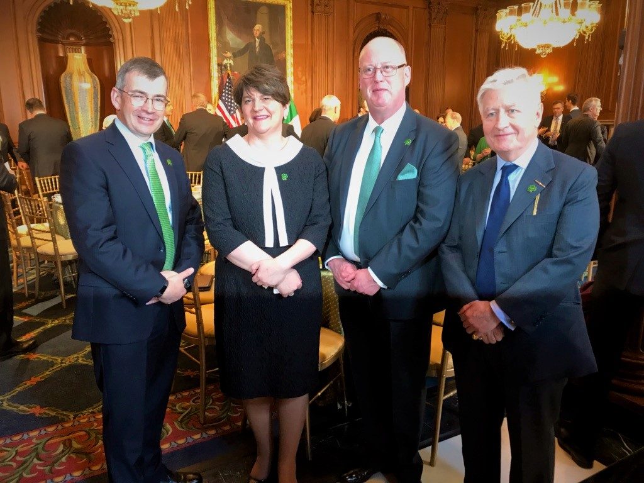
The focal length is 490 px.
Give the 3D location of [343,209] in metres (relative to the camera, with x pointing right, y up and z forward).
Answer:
(0.09, 0.13, 1.92)

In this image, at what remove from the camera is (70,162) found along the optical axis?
5.34 ft

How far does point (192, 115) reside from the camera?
719 centimetres

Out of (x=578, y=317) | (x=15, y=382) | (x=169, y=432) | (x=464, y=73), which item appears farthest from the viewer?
(x=464, y=73)

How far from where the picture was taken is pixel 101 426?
2.66m

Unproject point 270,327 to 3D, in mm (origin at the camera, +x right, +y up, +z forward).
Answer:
(-198, -332, 1884)

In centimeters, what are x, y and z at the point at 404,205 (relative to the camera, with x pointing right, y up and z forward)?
(30, 13, 180)

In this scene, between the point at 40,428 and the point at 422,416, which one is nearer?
the point at 422,416

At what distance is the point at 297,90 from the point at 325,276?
27.1 feet

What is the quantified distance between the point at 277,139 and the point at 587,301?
1.79m

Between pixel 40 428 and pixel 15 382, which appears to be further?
pixel 15 382

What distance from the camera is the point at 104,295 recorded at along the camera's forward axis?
5.57ft

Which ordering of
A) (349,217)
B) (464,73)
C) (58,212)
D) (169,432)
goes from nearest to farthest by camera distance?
(349,217)
(169,432)
(58,212)
(464,73)

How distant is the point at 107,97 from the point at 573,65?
389 inches

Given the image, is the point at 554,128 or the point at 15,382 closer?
the point at 15,382

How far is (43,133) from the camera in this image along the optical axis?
689 cm

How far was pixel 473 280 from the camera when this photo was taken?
1667 mm

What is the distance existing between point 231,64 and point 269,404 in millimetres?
8625

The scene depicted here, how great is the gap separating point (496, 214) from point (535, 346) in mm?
444

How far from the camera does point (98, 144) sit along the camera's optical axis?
1654 millimetres

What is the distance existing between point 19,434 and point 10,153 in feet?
19.9

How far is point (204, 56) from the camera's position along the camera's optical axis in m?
9.25

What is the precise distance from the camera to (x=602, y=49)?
10.2 metres
